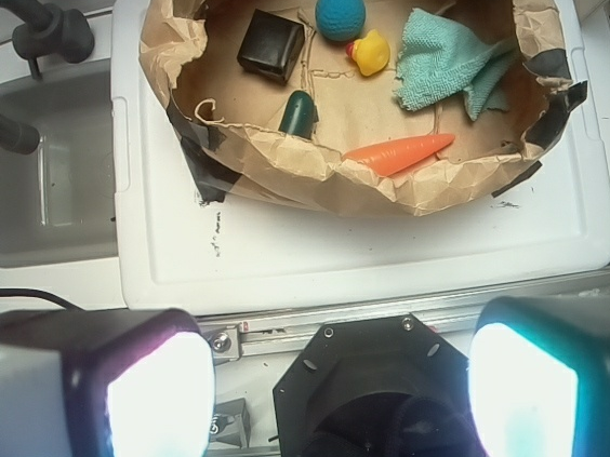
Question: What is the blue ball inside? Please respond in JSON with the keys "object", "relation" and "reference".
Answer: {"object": "blue ball", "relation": "in", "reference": "brown paper container"}

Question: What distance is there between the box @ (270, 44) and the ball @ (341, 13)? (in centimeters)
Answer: approx. 6.0 cm

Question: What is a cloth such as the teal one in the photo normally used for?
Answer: Wiping and cleaning surfaces

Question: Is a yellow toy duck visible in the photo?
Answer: Yes, a yellow toy duck is visible.

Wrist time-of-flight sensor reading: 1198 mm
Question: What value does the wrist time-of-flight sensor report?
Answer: 1198 mm

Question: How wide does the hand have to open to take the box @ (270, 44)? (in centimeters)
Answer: approx. 4.6 cm

